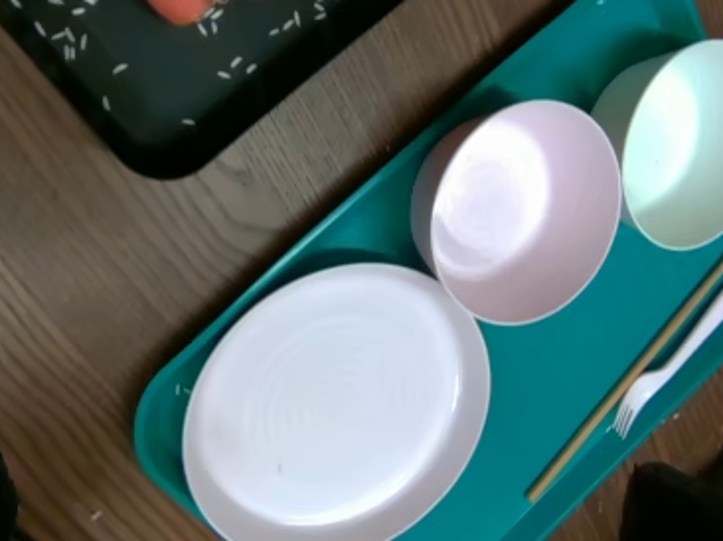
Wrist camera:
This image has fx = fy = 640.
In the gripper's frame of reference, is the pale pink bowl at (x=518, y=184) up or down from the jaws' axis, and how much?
Down 2.1 inches.
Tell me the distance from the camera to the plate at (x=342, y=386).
14.8 inches.
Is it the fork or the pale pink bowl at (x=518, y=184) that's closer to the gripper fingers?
The pale pink bowl.
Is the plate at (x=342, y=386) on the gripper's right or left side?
Right.
